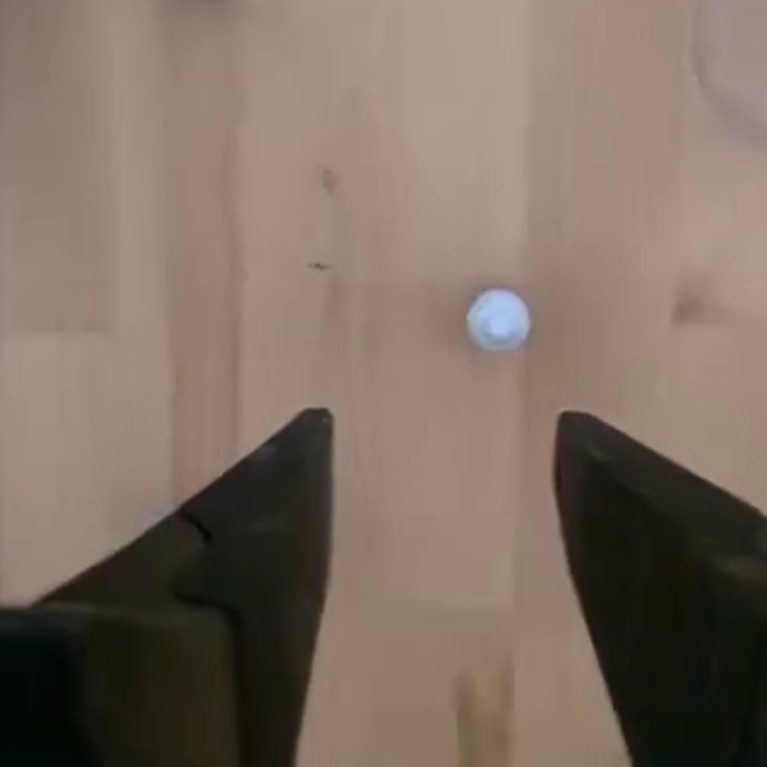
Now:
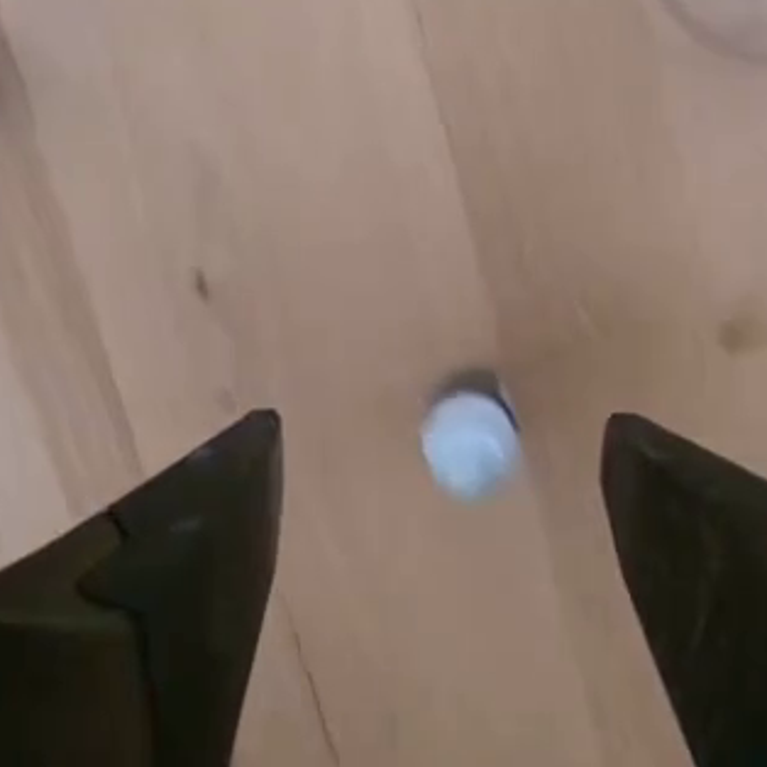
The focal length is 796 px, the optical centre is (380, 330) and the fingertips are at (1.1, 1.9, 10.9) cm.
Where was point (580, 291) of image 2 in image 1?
[589, 248]
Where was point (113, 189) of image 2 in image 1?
[284, 95]
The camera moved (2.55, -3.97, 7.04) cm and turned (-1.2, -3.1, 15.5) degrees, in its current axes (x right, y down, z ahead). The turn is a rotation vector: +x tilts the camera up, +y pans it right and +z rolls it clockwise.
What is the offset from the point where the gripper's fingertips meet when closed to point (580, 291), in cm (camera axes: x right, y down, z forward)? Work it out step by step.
In image 1: (589, 248)
Lens distortion: small
With the camera's turn undone = (589, 248) rotated by (1.2, 3.1, -15.5) degrees = (603, 170)
Disparity in y = 170 - 291 = -121 px
Pixels from centre = 170 - 330 = -160 px
Depth = (focal length · move down - pixels from centre · move ahead) / disparity = (796 · (-3.97) - (-160) · 7.04) / (-121) = (-3160.12 - (-1126.4)) / (-121) = -2033.72 / (-121) = 16.8 cm
Right of the camera = (x - centre x) · depth / focal length = (580 - 380) · 16.8 / 796 = 4.2 cm
Down from the camera = (y - centre y) · depth / focal length = (291 - 330) · 16.8 / 796 = -0.8 cm
Offset = (right, down, depth) - fingertips = (4.2, -0.8, 16.8) - (1.1, 1.9, 10.9) = (3.1, -2.7, 5.9) cm
Would the fingertips close on that exact spot? no
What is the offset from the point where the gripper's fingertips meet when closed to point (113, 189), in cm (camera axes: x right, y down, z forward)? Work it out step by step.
In image 1: (284, 95)
Lens distortion: small
With the camera's turn undone = (284, 95) rotated by (1.2, 3.1, -15.5) degrees = (265, 107)
Disparity in x = 265 - 113 = 152 px
Pixels from centre = 265 - 380 = -115 px
Depth = (focal length · move right - pixels from centre · move ahead) / disparity = (796 · 2.55 - (-115) · 7.04) / 152 = (2029.8 - (-809.6)) / 152 = 2839.4 / 152 = 18.7 cm
Right of the camera = (x - centre x) · depth / focal length = (113 - 380) · 18.7 / 796 = -6.3 cm
Down from the camera = (y - centre y) · depth / focal length = (189 - 330) · 18.7 / 796 = -3.3 cm
Offset = (right, down, depth) - fingertips = (-6.3, -3.3, 18.7) - (1.1, 1.9, 10.9) = (-7.4, -5.2, 7.8) cm
Would the fingertips close on that exact spot? no
